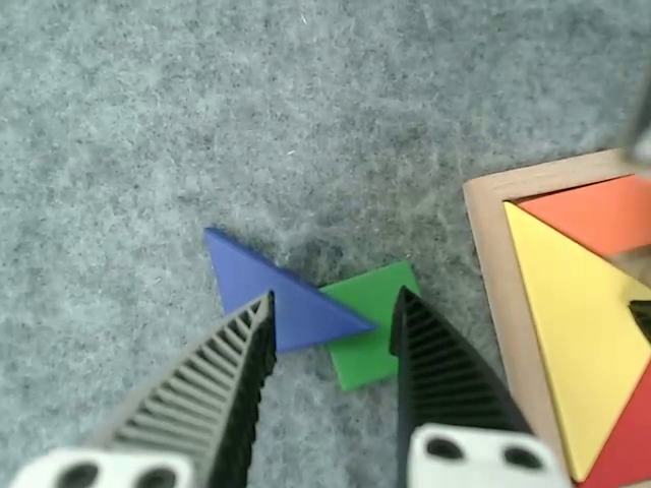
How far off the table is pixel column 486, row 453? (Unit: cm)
9.0cm.
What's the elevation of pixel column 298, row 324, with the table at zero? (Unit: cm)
1.8cm.
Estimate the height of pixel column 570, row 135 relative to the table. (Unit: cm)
0.0cm.
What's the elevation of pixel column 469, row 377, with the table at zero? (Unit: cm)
7.1cm.
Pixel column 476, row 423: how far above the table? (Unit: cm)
8.2cm.
